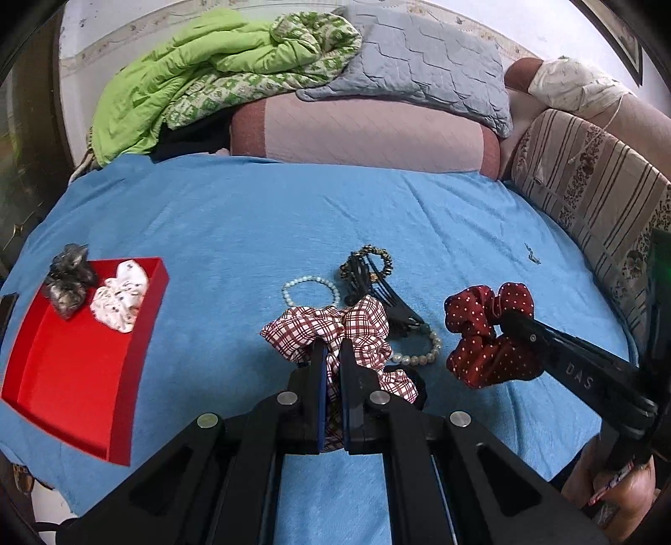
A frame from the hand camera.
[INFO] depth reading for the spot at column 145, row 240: 12.7 inches
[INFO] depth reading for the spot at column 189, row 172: 19.1 inches
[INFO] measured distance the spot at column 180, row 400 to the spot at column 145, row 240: 10.7 inches
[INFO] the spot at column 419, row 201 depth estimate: 18.9 inches
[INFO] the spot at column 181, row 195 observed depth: 16.5 inches
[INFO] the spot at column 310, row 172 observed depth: 20.9 inches
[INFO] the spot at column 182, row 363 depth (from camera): 8.3 inches
